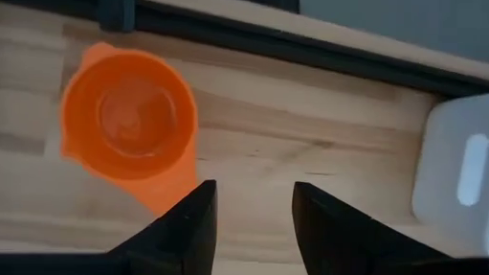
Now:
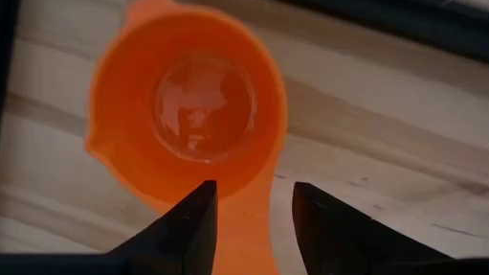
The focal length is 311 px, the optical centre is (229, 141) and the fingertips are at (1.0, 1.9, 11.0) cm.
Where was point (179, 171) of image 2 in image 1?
[126, 165]
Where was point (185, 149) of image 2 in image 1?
[127, 149]
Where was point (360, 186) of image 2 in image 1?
[256, 156]
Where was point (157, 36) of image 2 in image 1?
[101, 71]
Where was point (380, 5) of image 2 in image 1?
[243, 37]
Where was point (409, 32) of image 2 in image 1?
[263, 52]
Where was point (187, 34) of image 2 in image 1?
[122, 67]
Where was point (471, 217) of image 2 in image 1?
[325, 163]
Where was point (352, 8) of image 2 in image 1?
[227, 40]
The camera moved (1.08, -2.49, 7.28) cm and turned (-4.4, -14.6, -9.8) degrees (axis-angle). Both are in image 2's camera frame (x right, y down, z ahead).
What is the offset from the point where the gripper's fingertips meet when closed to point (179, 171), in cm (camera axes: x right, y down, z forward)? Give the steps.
Match in image 1: (126, 165)
Lens distortion: small
With the camera's turn undone = (126, 165) rotated by (4.4, 14.6, 9.8) degrees = (208, 130)
Parallax in y = 130 − 171 = -41 px
Pixels from centre = 130 − 141 = -11 px
Depth = (focal length × move down − pixels from centre × move ahead) / parallax = (311 × (-2.49) − (-11) × 7.28) / (-41) = (-774.39 − (-80.08)) / (-41) = -694.31 / (-41) = 16.9 cm
Right of the camera = (x − centre x) × depth / focal length = (179 − 229) × 16.9 / 311 = -2.7 cm
Down from the camera = (y − centre y) × depth / focal length = (171 − 141) × 16.9 / 311 = 1.6 cm
From the fingertips = (right, down, depth) − fingertips = (-2.7, 1.6, 16.9) − (1.0, 1.9, 11.0) = (-3.7, -0.3, 5.9) cm
Would the fingertips close on that exact spot? no
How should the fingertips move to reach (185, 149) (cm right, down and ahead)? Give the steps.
Match in image 1: (127, 149)
Lens distortion: small
With the camera's turn undone = (127, 149) rotated by (4.4, 14.6, 9.8) degrees = (211, 115)
Parallax in y = 115 − 149 = -34 px
Pixels from centre = 115 − 141 = -26 px
Depth = (focal length × move down − pixels from centre × move ahead) / parallax = (311 × (-2.49) − (-26) × 7.28) / (-34) = (-774.39 − (-189.28)) / (-34) = -585.11 / (-34) = 17.2 cm
Right of the camera = (x − centre x) × depth / focal length = (185 − 229) × 17.2 / 311 = -2.4 cm
Down from the camera = (y − centre y) × depth / focal length = (149 − 141) × 17.2 / 311 = 0.4 cm
From the fingertips = (right, down, depth) − fingertips = (-2.4, 0.4, 17.2) − (1.0, 1.9, 11.0) = (-3.4, -1.5, 6.2) cm
Would the fingertips close on that exact spot? no
